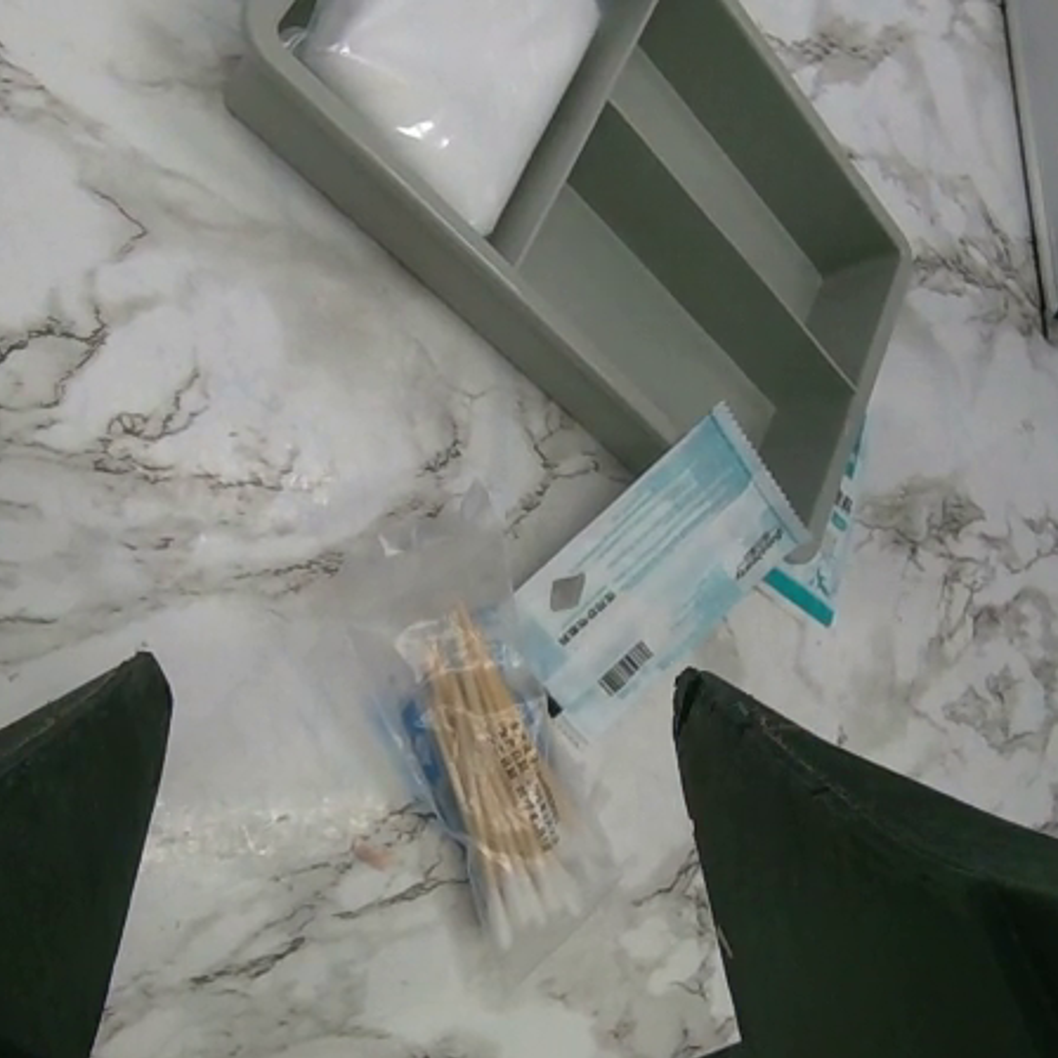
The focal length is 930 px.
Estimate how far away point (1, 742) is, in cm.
11.1
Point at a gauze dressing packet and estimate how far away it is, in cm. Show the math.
Position in the image: (619, 612)
Edge pixels: (544, 681), (768, 475)
Apparent size = sqrt((768 - 544)^2 + (681 - 475)^2) = 304 px
True size: about 9.5 cm
Distance = focal length * true size / apparent size = 930 * 9.5 / 304 = 29.1 cm
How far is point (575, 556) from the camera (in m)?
0.281
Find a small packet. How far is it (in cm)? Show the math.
Position in the image: (461, 709)
Edge pixels: (407, 526), (547, 950)
Apparent size = sqrt((547 - 407)^2 + (950 - 526)^2) = 447 px
True size: about 13.0 cm
Distance = focal length * true size / apparent size = 930 * 13.0 / 447 = 27.0 cm
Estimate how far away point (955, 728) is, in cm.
42.8
